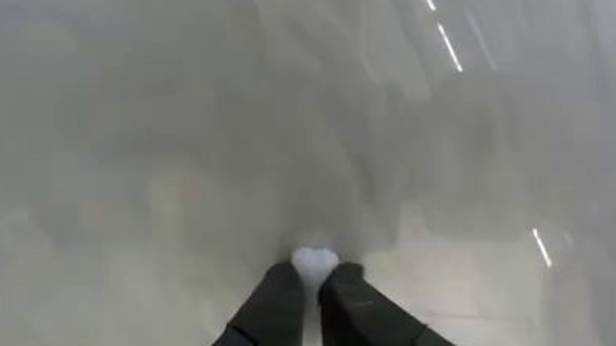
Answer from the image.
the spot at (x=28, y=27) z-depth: 8 cm
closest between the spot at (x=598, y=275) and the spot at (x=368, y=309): the spot at (x=368, y=309)
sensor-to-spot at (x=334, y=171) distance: 10 cm
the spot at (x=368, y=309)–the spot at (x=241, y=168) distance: 4 cm
